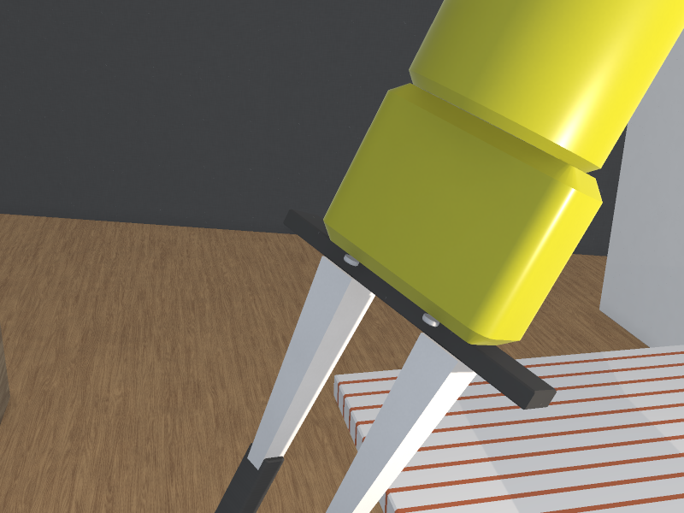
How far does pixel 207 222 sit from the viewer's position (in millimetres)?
4193

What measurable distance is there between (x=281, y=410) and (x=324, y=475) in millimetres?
1940

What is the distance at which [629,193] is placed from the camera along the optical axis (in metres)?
2.998

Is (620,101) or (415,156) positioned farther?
(415,156)

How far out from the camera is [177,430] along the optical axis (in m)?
2.300

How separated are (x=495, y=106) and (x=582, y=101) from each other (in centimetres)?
2.1

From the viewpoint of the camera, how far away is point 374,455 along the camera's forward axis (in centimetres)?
22.4

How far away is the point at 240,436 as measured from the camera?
2278mm

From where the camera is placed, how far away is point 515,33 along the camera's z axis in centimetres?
18.5

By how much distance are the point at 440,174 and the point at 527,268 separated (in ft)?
0.120

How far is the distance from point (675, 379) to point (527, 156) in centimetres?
80.3

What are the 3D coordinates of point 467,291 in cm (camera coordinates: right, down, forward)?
(3.4, 0.9, 20.3)

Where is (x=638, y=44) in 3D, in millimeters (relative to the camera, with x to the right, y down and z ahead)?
(73, -52, 186)

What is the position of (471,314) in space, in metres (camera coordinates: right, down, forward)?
(0.034, 0.015, 0.201)

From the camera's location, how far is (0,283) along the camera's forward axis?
3.367m

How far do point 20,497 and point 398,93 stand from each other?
2.073m

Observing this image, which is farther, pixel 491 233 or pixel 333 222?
pixel 333 222

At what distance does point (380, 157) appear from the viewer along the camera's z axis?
8.87 inches

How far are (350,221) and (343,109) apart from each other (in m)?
3.723

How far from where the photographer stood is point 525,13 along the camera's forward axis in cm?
18.4
